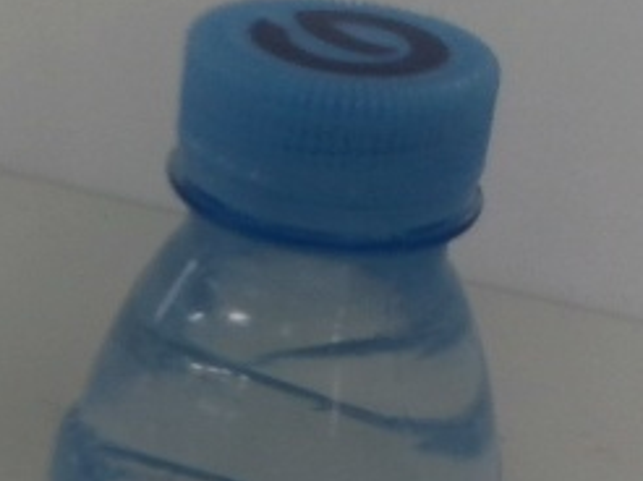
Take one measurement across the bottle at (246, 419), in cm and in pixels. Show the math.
True span ≈ 12.6 cm
Edges: (66, 419), (492, 419)
Span in the image = 492 - 66 = 426 px
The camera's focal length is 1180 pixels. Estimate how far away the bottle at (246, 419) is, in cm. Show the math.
Depth = focal length · true span / span in the image = 1180 · 12.6 / 426 = 34.9 cm
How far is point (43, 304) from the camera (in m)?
0.39
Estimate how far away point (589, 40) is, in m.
0.37
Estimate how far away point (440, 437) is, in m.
0.34
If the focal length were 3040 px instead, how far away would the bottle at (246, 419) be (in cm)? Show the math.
Depth = focal length · true span / span in the image = 3040 · 12.6 / 426 = 89.9 cm
